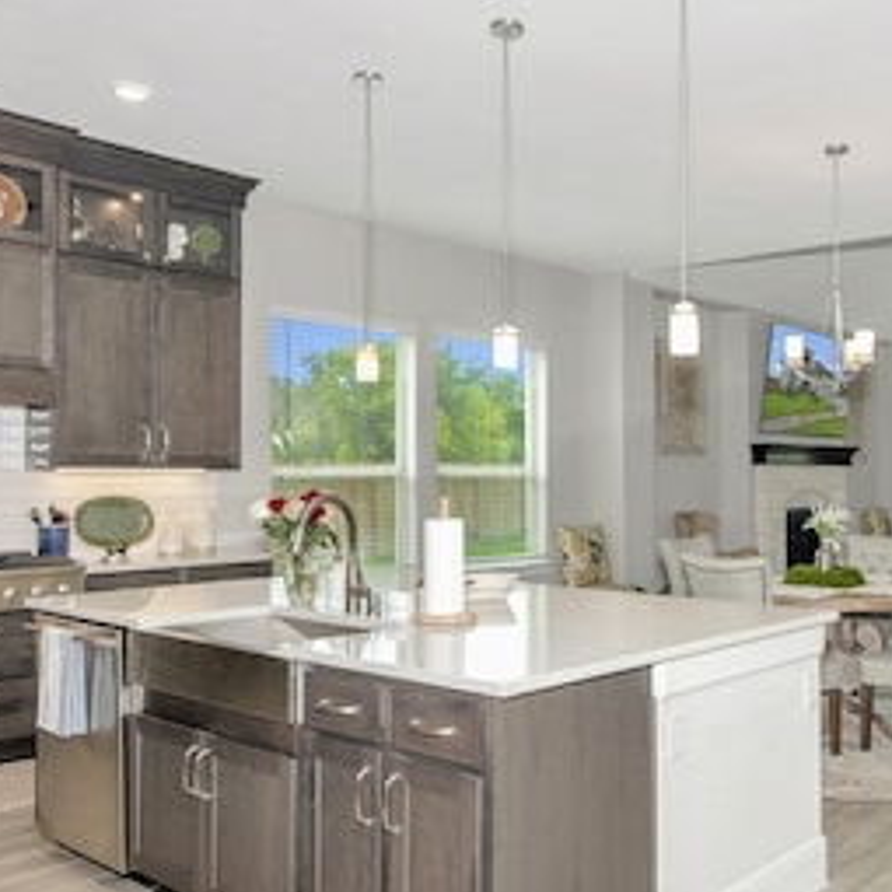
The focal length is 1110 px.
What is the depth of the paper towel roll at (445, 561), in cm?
326.2
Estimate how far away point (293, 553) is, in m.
3.682
